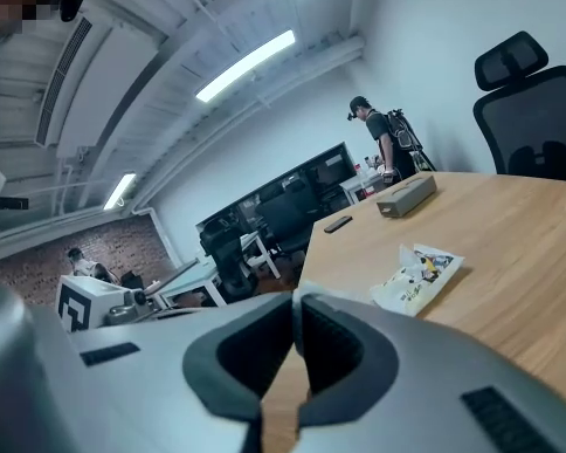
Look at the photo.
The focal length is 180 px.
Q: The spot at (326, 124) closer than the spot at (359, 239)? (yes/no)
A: No
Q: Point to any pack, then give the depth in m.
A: (419, 274), 0.25m
